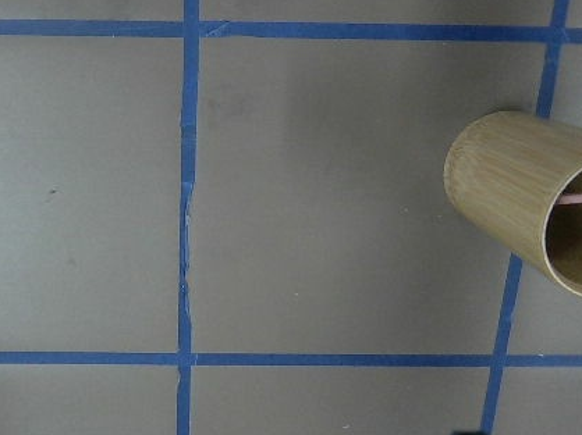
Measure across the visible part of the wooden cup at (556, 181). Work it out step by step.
Physical size ≈ 8.1 cm
Edge pixels: (533, 265), (572, 127)
Size in pixels = √((572 - 533)² + (265 - 127)²) = 143 px
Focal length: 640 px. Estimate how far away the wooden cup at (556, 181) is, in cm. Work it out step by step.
Distance from the camera = focal length · physical size / size in pixels = 640 · 8.1 / 143 = 36.3 cm
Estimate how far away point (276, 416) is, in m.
0.498
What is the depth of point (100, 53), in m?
0.415
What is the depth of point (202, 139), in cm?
43.3
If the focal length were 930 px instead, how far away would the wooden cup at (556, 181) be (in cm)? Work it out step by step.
Distance from the camera = focal length · physical size / size in pixels = 930 · 8.1 / 143 = 52.7 cm
